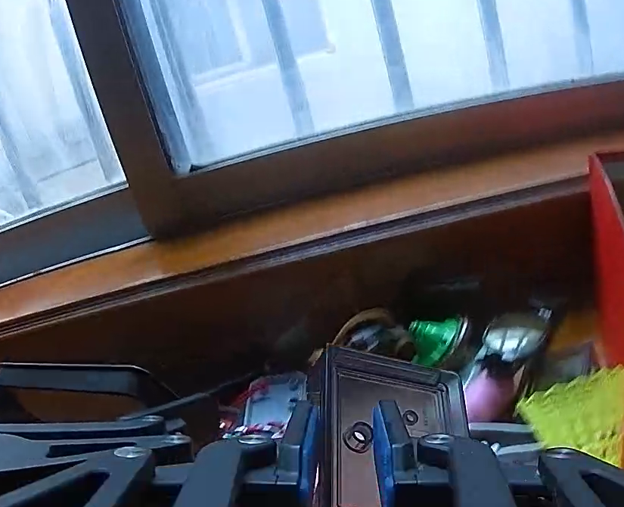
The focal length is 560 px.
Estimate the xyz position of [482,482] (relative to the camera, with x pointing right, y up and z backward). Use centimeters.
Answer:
(2.5, -3.4, -7.7)

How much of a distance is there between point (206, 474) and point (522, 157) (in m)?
0.47

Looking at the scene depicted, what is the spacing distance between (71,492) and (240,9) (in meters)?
0.53

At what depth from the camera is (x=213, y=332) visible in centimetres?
48.1

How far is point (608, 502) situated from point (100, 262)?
0.53m

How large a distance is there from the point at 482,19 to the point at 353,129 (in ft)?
0.59

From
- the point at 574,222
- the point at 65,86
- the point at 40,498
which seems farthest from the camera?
the point at 65,86

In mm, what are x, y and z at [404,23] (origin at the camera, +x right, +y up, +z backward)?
(90, 233, -529)

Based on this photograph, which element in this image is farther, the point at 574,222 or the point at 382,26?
the point at 382,26

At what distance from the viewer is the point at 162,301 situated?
0.47 metres

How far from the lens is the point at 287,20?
0.53m

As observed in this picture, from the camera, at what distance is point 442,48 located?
53.9 cm

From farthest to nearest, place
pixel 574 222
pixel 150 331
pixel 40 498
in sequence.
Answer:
pixel 150 331
pixel 574 222
pixel 40 498

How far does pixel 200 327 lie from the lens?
1.566 feet

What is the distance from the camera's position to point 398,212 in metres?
0.45

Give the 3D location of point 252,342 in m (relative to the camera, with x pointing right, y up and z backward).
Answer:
(-0.053, -0.078, -0.489)

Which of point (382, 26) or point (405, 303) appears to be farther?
point (382, 26)

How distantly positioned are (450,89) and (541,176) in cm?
16.7

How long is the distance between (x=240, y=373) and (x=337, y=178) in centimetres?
20.8

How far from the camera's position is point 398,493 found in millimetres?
90

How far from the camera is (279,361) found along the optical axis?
0.46 metres

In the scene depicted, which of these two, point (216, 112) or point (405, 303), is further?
point (216, 112)

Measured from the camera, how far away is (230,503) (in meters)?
0.07
